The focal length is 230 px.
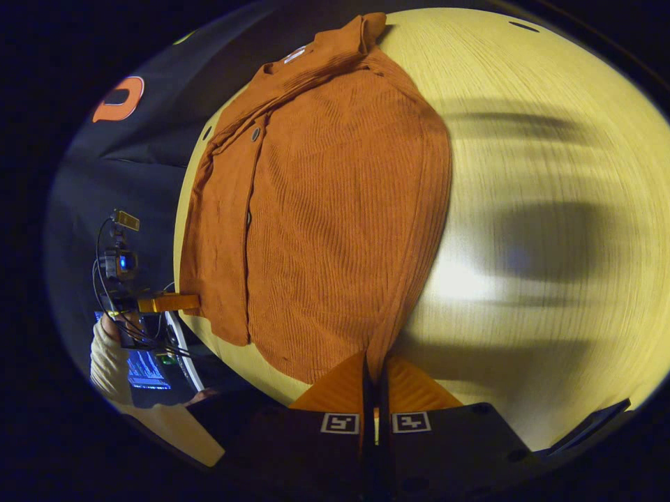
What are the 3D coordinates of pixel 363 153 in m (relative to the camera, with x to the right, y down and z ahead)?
(0.019, -0.082, 0.152)

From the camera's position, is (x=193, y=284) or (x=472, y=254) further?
(x=193, y=284)

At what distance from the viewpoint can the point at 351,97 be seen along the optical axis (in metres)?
0.165

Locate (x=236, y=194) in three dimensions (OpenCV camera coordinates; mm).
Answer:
(-129, -82, 262)

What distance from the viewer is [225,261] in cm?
27.0

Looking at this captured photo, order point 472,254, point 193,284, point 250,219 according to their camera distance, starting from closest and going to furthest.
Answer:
point 472,254 < point 250,219 < point 193,284

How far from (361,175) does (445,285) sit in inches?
4.05

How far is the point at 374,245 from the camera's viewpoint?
14.3cm

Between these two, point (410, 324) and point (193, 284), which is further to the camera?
point (193, 284)

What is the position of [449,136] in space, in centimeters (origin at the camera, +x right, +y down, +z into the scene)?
(7.3, -9.0, 11.8)

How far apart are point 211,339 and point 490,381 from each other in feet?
1.393

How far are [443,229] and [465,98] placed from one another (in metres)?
0.121

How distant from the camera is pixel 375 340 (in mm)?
128

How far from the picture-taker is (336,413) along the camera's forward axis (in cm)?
6.8

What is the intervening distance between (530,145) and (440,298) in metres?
0.127

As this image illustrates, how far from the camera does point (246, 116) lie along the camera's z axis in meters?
0.265

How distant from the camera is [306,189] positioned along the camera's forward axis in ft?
0.613

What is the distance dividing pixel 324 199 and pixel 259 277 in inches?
4.37

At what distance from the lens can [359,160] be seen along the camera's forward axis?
0.506ft

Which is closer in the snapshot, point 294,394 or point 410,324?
point 410,324

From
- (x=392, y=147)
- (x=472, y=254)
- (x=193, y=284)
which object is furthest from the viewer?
(x=193, y=284)

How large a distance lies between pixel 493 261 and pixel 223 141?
0.442 metres

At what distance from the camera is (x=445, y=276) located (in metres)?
0.117
